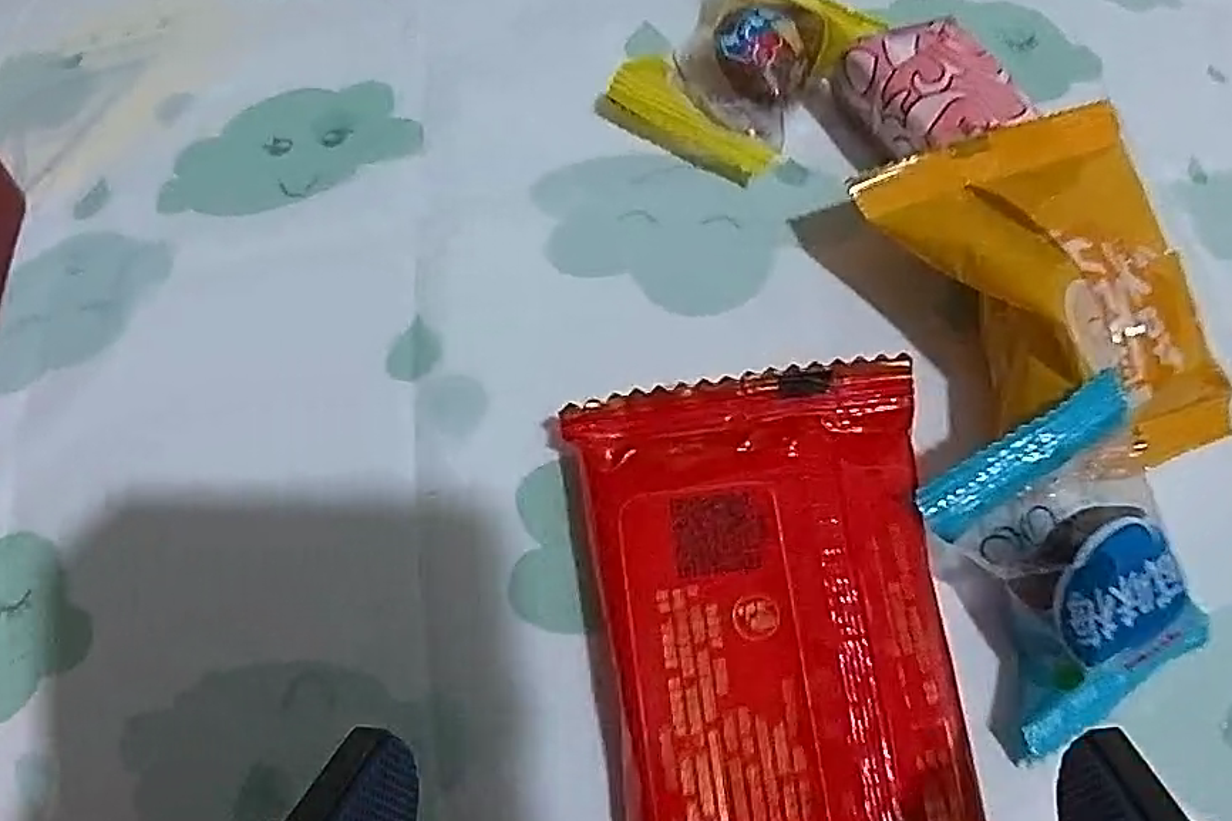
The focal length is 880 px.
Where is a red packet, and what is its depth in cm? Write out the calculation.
Pixel: (793, 712)
Endpoints: (616, 742), (955, 678)
Size in the image = √((955 − 616)² + (742 − 678)²) = 345 px
Physical size ≈ 5.3 cm
Distance from the camera = focal length × physical size ÷ size in the image = 880 × 5.3 ÷ 345 = 13.5 cm
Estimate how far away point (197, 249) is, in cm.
16.8
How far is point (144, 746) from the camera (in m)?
0.127
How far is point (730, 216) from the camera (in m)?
0.181
